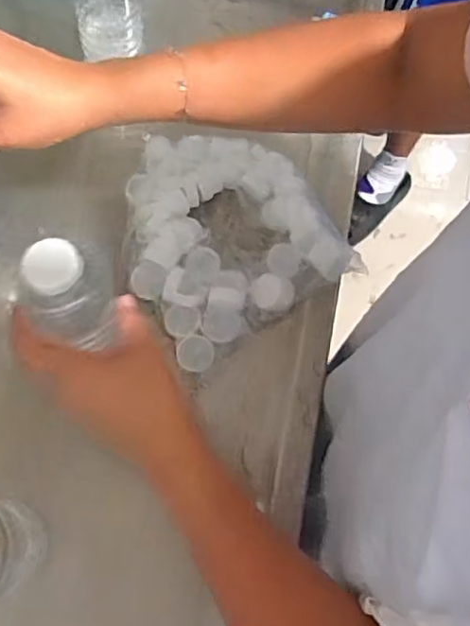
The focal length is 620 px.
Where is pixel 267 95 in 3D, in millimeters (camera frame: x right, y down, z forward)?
(21, -150, 406)

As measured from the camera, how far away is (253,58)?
0.400 metres

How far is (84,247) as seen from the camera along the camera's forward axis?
594 millimetres

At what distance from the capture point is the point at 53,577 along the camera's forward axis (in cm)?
54.8

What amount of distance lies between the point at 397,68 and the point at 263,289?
225mm

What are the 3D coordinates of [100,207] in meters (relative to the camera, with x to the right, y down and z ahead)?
(-0.132, -0.108, 0.601)

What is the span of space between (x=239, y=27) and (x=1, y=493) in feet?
1.761

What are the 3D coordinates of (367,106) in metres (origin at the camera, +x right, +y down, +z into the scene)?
(0.090, -0.144, 0.412)

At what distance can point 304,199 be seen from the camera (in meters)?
0.566

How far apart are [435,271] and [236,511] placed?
7.48 inches

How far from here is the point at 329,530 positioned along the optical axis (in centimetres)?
48.4

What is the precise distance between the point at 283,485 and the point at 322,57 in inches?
12.80

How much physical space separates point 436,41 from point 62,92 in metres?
0.239

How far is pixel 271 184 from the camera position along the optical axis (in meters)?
0.574

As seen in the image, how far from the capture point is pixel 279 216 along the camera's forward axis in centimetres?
57.3

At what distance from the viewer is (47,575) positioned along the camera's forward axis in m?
0.547

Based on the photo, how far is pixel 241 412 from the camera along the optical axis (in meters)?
0.534
